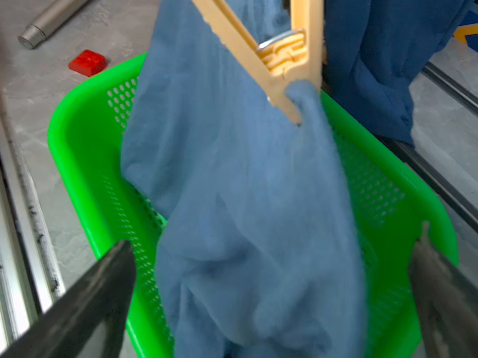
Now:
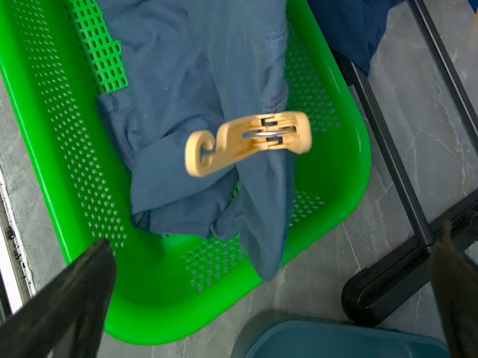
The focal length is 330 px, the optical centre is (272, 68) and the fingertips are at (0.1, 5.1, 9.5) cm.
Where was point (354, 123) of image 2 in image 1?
[422, 194]
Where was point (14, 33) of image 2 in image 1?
[94, 197]
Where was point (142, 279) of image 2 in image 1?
out of view
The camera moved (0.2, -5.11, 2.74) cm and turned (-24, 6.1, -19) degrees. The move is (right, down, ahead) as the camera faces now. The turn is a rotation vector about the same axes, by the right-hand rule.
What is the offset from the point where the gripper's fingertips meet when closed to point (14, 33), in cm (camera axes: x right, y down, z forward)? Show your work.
Same point in image 1: (94, 197)
Lens distortion: small, but non-square pixels can throw off triangulation
Depth ≈ 25.5 cm
Right of the camera ≈ -19.9 cm
Down from the camera ≈ -2.5 cm
From the fingertips = (right, down, depth) - fingertips = (-19.9, -2.5, 25.5) - (0.1, 5.1, 9.5) = (-20.0, -7.6, 16.0) cm
Is that point where the fingertips would close? no
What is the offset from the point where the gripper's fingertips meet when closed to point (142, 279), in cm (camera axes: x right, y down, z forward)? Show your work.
Same point in image 1: out of view, so can't triangulate
Depth ≈ 26.7 cm
Right of the camera ≈ -10.6 cm
Down from the camera ≈ 15.9 cm
From the fingertips = (right, down, depth) - fingertips = (-10.6, 15.9, 26.7) - (0.1, 5.1, 9.5) = (-10.7, 10.8, 17.2) cm
Is that point where the fingertips would close? no
